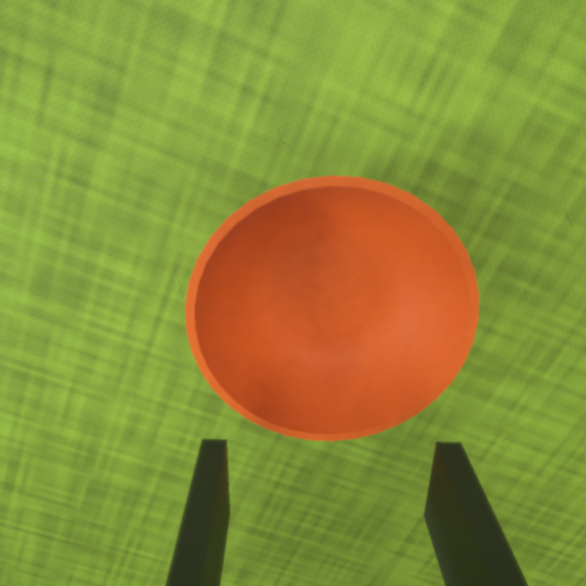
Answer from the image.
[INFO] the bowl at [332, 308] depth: 18 centimeters.
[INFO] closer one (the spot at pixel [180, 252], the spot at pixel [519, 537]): The spot at pixel [180, 252].
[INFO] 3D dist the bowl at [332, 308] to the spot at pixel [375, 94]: 8 centimeters.
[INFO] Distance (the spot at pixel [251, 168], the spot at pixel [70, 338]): 10 centimeters.
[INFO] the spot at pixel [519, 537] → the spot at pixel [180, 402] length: 18 centimeters.
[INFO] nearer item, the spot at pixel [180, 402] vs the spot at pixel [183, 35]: The spot at pixel [183, 35].
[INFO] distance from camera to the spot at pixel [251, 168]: 17 centimeters.
